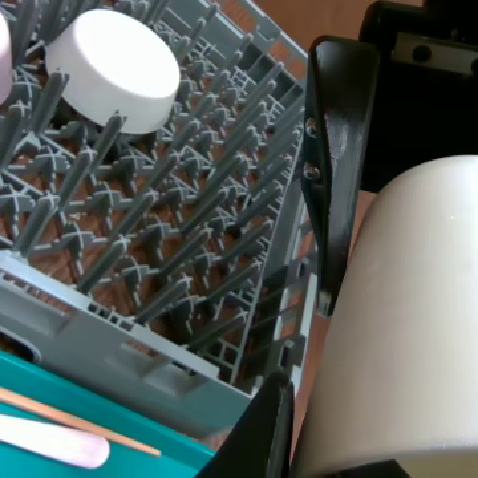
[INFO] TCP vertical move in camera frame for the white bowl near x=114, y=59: up
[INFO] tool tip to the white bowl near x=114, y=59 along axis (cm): 33.3
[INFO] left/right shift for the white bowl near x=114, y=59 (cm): left 16.4
